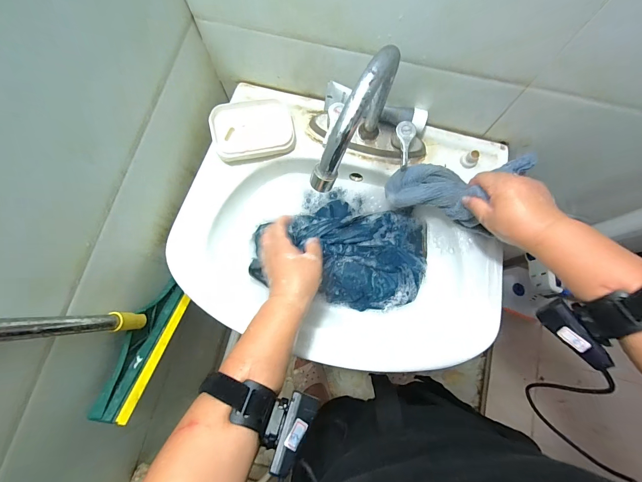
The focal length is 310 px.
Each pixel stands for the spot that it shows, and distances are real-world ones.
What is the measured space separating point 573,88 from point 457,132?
5.76 inches

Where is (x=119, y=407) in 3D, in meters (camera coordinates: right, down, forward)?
(-0.249, 0.204, 0.380)

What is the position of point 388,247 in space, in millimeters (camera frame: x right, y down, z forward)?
(107, 10, 487)

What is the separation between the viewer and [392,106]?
44.6 cm

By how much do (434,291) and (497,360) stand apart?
0.85 meters

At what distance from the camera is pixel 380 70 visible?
25.0cm

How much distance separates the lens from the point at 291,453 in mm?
278

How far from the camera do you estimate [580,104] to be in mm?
402

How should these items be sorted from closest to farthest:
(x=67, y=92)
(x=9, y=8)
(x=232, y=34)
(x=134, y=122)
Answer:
(x=9, y=8)
(x=67, y=92)
(x=134, y=122)
(x=232, y=34)

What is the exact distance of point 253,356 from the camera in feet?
0.96

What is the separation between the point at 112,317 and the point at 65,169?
0.556 feet

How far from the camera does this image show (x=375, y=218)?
1.629 feet

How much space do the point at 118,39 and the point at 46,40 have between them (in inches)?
2.65

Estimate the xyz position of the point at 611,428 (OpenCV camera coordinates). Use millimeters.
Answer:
(941, 607, 998)

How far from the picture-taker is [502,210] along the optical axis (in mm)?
344

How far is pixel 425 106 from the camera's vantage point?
44.9cm

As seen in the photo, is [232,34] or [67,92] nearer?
[67,92]

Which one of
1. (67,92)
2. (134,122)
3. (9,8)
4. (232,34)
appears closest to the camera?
(9,8)

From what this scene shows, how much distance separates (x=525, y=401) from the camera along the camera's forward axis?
1.04 metres

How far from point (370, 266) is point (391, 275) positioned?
0.04 metres

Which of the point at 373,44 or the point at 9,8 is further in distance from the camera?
the point at 373,44

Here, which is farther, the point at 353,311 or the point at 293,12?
the point at 353,311

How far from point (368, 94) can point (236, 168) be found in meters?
0.28
